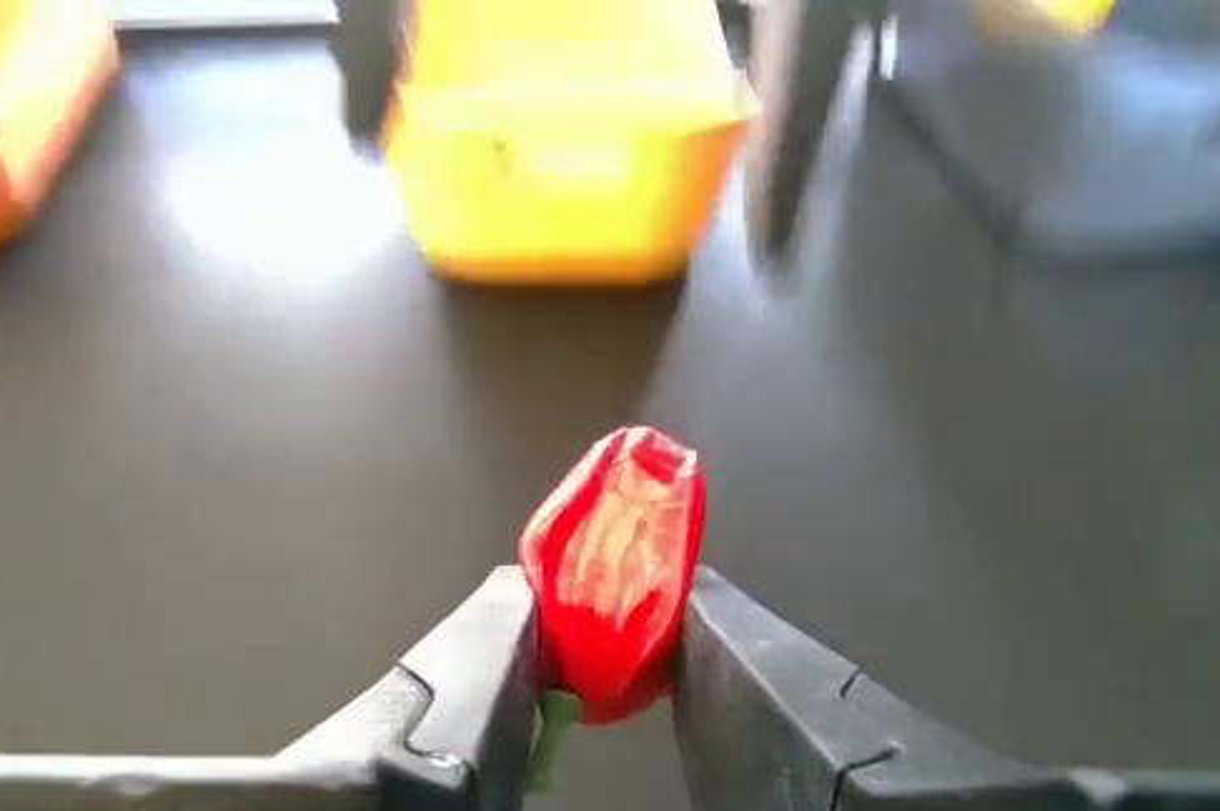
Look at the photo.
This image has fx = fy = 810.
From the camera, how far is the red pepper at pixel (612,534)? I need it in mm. It's 100 mm away.
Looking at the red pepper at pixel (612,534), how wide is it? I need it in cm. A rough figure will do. About 2 cm across.
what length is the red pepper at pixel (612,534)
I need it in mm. I make the red pepper at pixel (612,534) about 35 mm.
